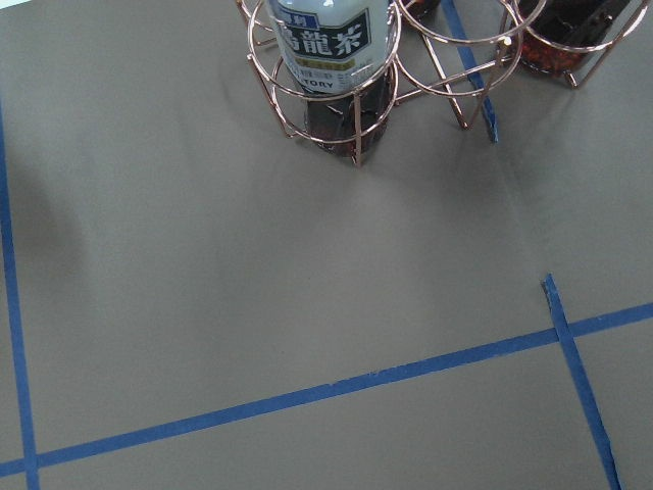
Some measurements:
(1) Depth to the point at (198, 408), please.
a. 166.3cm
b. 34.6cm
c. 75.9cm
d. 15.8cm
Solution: b. 34.6cm
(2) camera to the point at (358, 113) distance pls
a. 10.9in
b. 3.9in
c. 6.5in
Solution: a. 10.9in
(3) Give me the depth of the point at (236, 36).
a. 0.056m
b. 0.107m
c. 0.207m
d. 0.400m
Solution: d. 0.400m
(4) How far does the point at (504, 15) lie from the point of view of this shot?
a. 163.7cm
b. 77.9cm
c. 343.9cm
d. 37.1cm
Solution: d. 37.1cm
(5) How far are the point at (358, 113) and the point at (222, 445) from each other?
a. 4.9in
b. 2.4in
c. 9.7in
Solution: c. 9.7in
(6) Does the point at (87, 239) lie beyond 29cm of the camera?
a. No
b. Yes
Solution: b. Yes
